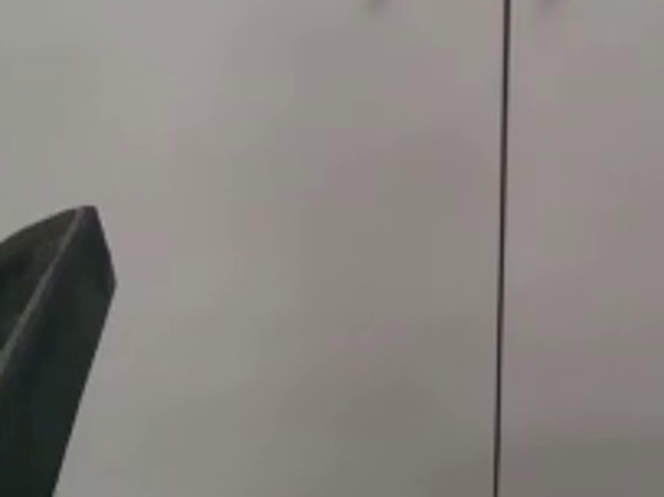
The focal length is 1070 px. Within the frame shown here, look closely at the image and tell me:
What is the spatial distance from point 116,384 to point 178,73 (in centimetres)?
23.2

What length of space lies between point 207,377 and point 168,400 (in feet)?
0.113

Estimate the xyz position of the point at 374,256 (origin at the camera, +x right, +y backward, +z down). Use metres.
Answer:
(0.026, -0.619, 0.006)

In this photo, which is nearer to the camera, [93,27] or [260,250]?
[93,27]

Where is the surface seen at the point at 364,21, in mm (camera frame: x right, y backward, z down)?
(17, -526, -111)

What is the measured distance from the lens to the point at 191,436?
2.369 feet

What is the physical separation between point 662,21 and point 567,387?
0.857 ft

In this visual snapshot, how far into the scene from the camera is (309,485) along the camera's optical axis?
2.464ft

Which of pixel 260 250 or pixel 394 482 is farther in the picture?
pixel 394 482

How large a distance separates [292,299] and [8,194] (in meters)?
0.170

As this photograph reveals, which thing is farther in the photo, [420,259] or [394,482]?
[394,482]

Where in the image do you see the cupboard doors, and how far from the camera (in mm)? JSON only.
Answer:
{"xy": [204, 109], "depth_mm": 564}

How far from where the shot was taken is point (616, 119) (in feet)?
1.802

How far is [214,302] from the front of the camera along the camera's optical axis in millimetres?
646

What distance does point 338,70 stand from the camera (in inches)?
21.41

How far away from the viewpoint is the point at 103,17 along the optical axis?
1.753ft

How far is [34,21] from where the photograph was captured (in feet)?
1.765

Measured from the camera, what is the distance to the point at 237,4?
526mm
